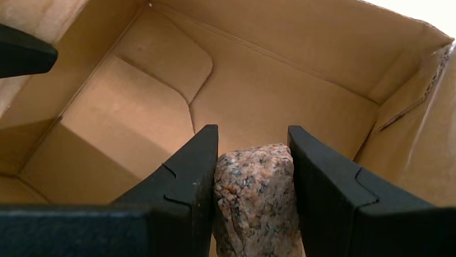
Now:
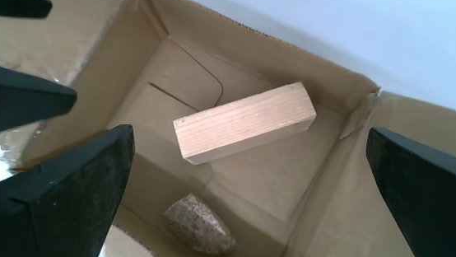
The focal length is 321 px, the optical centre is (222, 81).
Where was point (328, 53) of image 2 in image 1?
hidden
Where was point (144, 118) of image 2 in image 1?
[108, 100]
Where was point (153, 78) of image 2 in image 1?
[125, 51]
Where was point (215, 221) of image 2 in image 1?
hidden
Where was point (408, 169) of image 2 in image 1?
on the gripper
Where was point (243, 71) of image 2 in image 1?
[242, 44]
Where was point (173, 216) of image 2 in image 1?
hidden
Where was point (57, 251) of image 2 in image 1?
on the gripper
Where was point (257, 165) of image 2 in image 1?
hidden
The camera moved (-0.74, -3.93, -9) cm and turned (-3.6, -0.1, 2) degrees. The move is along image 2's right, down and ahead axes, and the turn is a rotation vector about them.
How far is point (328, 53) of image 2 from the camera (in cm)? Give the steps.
Same point in image 1: hidden, so can't triangulate
Estimated depth ~ 37.2 cm
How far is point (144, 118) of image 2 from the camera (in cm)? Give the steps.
Same point in image 1: (108, 100)
Lens distortion: small
Without the rotation = (108, 100) rotated by (3.6, 0.1, -2) degrees = (109, 84)
Disparity in x = 109 - 144 = -35 px
Pixels from centre = 109 - 222 = -113 px
Depth = (focal length * move right - pixels from centre * move ahead) / disparity = (321 * (-0.74) - (-113) * (-9)) / (-35) = (-237.54 - 1017) / (-35) = -1254.54 / (-35) = 35.8 cm
